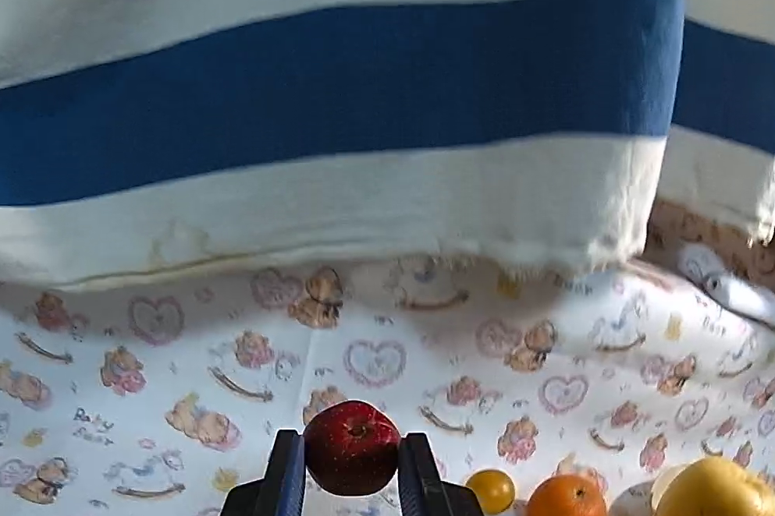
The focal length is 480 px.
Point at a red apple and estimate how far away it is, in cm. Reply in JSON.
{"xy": [350, 440], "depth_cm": 12.3}
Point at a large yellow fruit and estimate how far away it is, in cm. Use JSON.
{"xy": [719, 510], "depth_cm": 18.8}
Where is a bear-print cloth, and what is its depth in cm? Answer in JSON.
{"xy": [90, 425], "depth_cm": 26.9}
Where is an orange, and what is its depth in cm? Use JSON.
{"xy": [567, 510], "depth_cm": 23.0}
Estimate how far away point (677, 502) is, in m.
0.216
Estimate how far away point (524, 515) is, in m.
0.270
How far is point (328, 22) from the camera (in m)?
0.166
